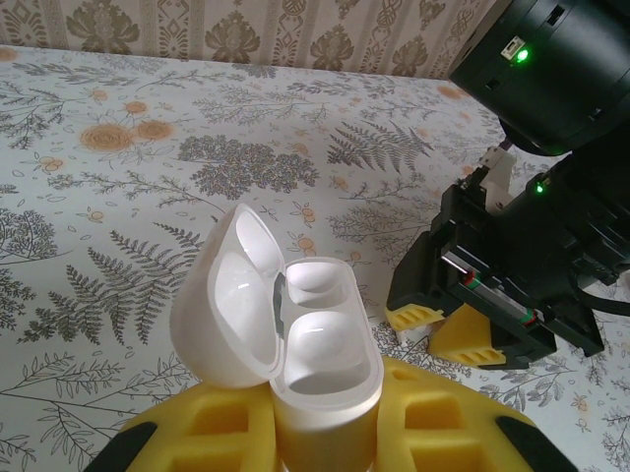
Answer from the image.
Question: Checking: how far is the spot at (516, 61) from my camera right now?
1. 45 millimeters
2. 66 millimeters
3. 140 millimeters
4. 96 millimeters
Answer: 3

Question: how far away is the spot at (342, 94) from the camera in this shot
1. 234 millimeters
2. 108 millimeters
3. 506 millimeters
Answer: 3

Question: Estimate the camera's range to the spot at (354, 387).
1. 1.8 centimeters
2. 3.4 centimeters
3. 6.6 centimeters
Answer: 3

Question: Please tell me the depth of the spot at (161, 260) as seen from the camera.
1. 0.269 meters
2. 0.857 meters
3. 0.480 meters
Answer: 1

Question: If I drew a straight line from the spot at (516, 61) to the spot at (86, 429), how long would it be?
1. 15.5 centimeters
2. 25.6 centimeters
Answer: 2

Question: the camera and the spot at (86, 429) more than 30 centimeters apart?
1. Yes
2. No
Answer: 2

